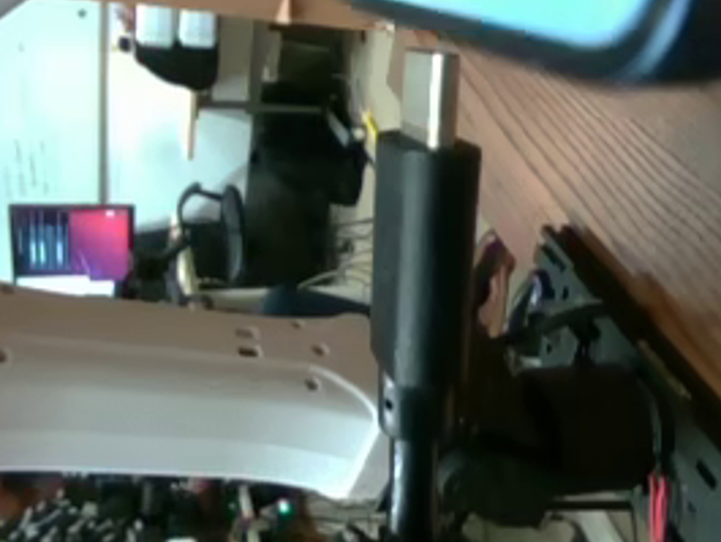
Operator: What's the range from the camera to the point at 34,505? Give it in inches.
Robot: 125.9 inches from the camera.
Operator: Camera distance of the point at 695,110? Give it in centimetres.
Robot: Roughly 43.4 centimetres.
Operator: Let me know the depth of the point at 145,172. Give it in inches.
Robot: The camera is 155.1 inches from the point at 145,172.
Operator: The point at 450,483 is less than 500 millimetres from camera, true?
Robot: yes
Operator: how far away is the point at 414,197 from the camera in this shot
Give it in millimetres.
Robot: Approximately 85 millimetres.
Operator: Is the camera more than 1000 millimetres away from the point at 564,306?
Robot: no
